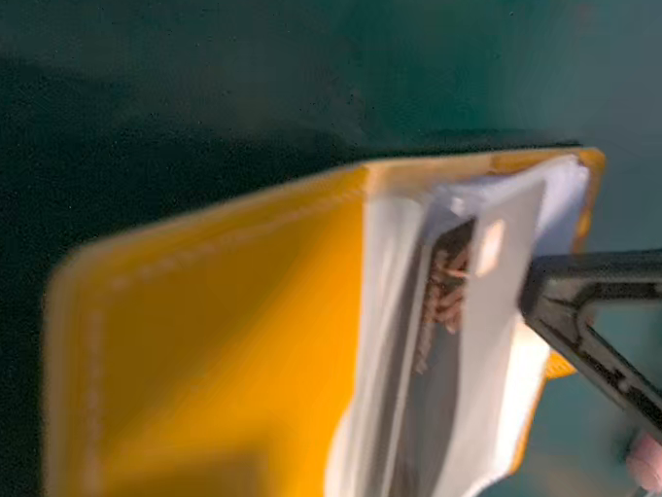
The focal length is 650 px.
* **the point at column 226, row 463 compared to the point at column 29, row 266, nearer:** the point at column 29, row 266
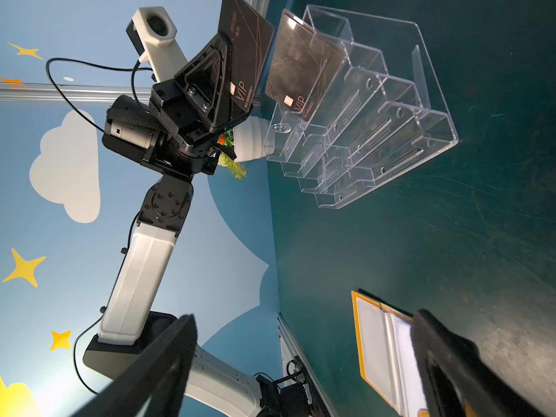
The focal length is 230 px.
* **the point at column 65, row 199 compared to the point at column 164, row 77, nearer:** the point at column 164, row 77
